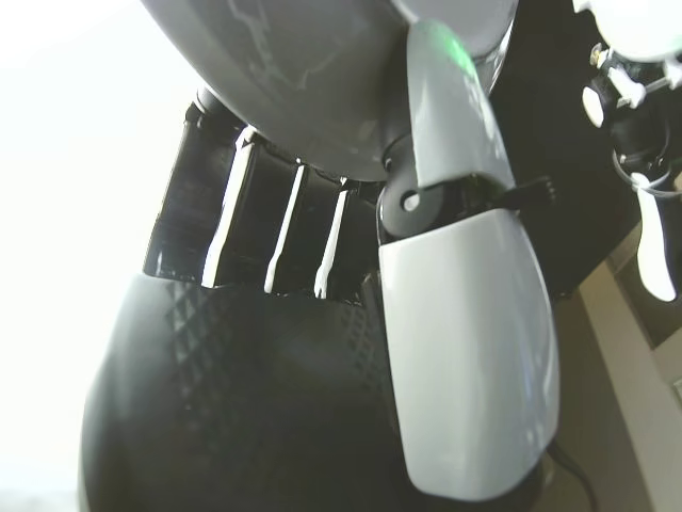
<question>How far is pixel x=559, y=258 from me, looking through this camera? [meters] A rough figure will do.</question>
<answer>1.07 m.</answer>
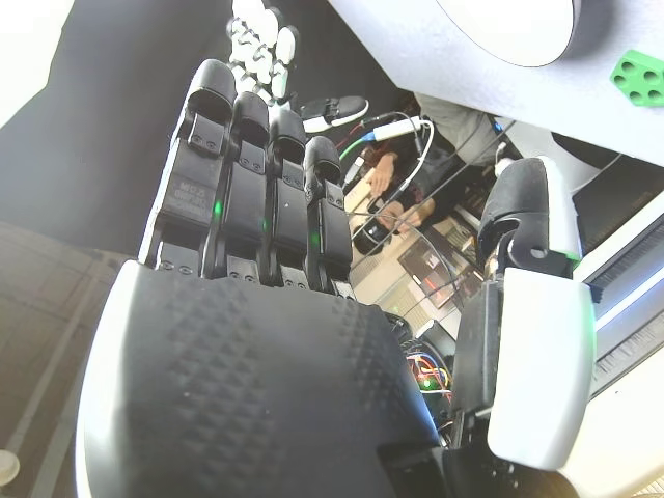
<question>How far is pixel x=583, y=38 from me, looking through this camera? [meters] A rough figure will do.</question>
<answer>0.30 m.</answer>
